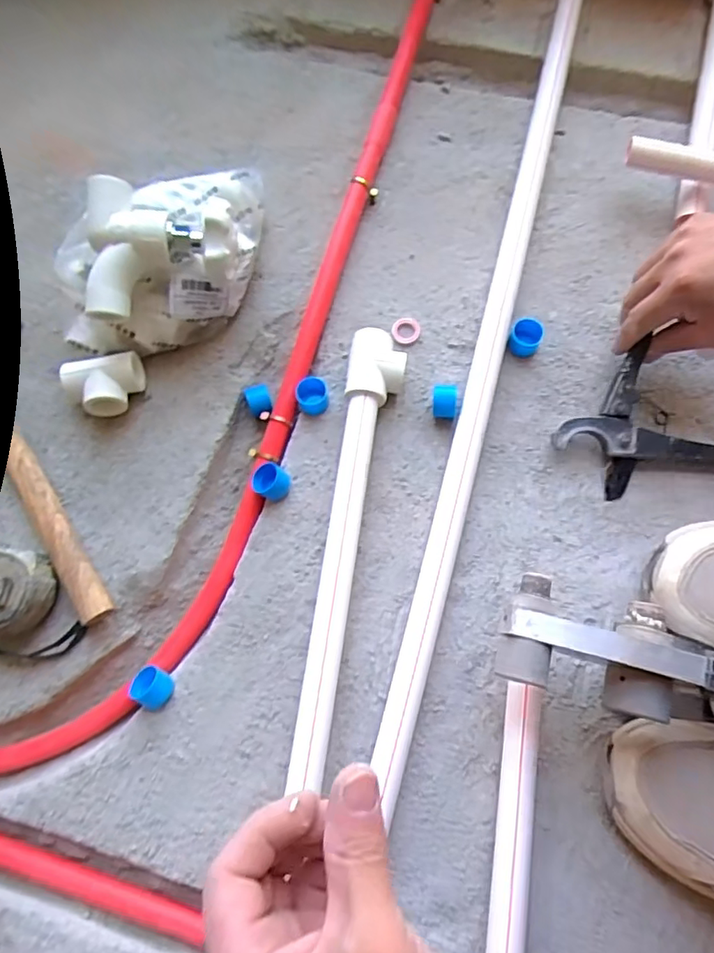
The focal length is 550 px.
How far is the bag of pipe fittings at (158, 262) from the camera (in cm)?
49.3
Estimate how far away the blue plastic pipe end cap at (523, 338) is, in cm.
50.6
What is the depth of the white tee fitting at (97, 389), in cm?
49.6
